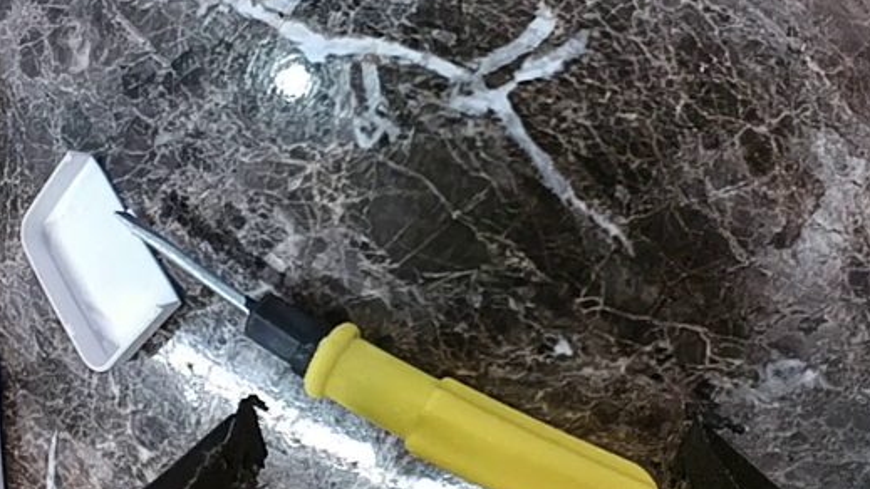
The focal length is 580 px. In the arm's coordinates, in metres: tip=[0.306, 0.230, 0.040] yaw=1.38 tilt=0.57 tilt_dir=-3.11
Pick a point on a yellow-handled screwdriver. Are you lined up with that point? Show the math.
Yellow-handled screwdriver: at (532, 463)
Going straight down, the gripper lands at: (474, 425)
Error right in the picture ≈ 0.012 m
Error up in the picture ≈ -0.008 m
Picture right, in the arm's axes = (cos(yaw), sin(yaw)) = (cos(1.38), sin(1.38)) = (0.190, 0.982)
Picture up, in the arm's axes = (-sin(yaw), cos(yaw)) = (-0.982, 0.190)
Move = error right × picture right + error up × picture up = 0.012 × (0.190, 0.982) + (-0.008) × (-0.982, 0.190) = (0.010, 0.010) m
Target = tip + move = (0.306, 0.230) + (0.010, 0.010) = (0.316, 0.240) m
Length of the move = √(0.010² + 0.010²) = 0.014 m
Lined up (within 0.02 m)? 0.014 < 0.02, so yes
